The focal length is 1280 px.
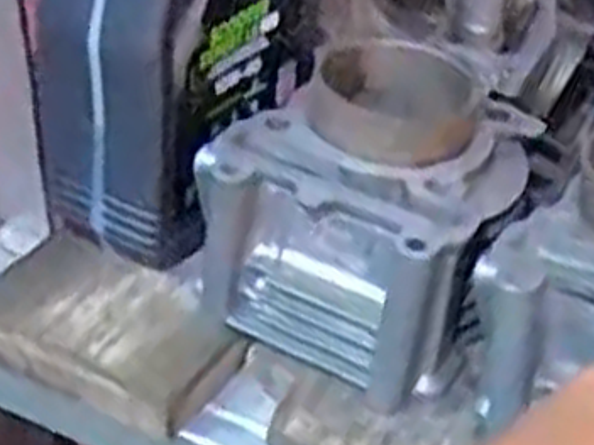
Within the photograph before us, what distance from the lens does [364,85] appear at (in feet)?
1.66

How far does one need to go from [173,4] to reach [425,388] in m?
0.17

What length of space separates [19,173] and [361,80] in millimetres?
175

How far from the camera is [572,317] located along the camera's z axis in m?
0.43

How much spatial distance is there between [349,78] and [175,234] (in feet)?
0.32

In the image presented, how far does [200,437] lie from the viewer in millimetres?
476

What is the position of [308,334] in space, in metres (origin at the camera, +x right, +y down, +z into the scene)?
(0.004, 0.042, 0.481)

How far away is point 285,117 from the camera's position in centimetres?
48.2

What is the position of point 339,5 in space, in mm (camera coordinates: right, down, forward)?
(20, -102, 600)

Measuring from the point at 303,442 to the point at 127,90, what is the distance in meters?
0.14

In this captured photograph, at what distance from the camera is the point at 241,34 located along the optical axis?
1.647ft

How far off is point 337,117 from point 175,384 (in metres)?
0.12

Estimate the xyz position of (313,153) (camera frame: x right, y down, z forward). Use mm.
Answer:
(6, -26, 470)

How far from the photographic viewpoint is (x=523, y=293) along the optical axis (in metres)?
0.42

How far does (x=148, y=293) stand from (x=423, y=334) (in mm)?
117

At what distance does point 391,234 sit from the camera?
44.1 cm

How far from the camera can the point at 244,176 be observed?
45.5 centimetres

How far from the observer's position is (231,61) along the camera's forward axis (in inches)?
19.83
